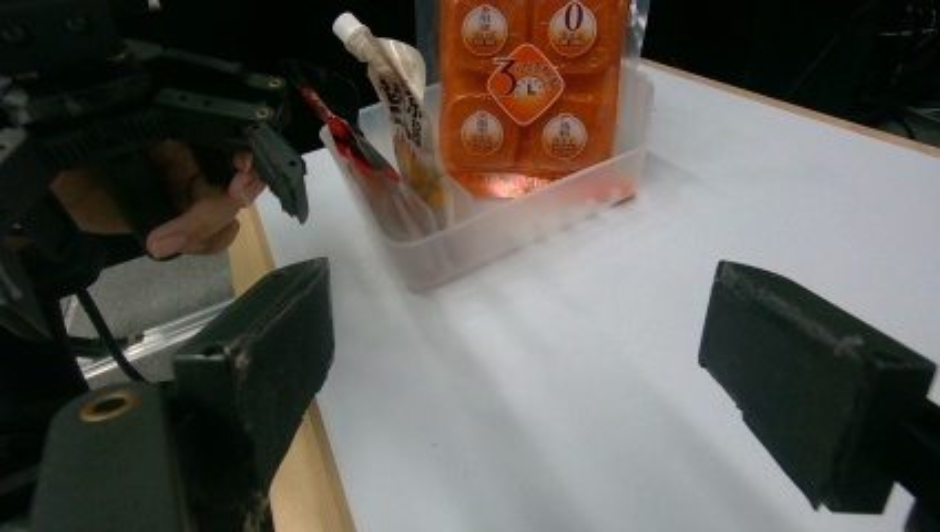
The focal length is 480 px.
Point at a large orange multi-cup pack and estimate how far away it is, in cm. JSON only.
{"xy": [530, 49], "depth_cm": 37.4}
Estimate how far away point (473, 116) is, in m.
0.40
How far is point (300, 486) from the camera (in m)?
0.26
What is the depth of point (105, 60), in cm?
19.9
